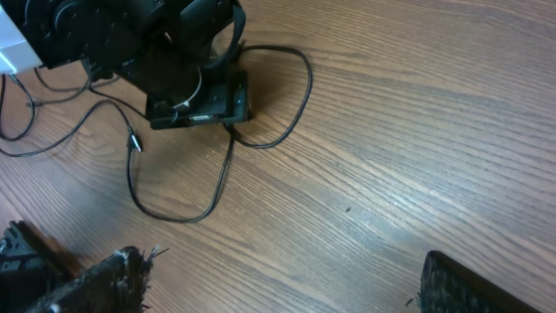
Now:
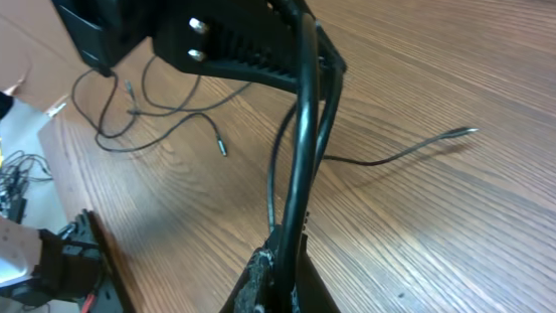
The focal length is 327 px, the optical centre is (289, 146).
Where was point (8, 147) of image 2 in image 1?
out of view
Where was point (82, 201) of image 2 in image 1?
[8, 214]
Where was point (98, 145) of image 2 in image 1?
[3, 154]
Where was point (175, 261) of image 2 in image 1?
[126, 243]
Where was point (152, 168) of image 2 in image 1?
[75, 159]
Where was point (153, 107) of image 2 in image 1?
[55, 92]
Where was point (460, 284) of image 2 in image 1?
[398, 183]
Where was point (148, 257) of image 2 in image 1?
[97, 248]
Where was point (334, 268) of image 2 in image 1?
[282, 203]
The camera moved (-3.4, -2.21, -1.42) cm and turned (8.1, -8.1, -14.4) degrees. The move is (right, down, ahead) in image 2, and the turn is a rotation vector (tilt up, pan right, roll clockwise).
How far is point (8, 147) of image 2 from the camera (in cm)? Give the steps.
In image 1: out of view, so can't triangulate
Depth by eye ~ 244.9 cm
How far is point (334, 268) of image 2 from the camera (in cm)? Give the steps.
In image 1: (282, 203)
Lens distortion: small
Without the rotation = (282, 203) rotated by (-8.1, 8.1, 14.4) degrees = (308, 254)
Parallax in x = 308 - 334 = -26 px
Pixels from centre = 308 - 289 = 19 px
Depth = (focal length * move right - pixels from centre * move ahead) / parallax = (327 * (-3.4) - 19 * (-1.42)) / (-26) = (-1111.8 - (-26.98)) / (-26) = -1084.82 / (-26) = 41.7 cm
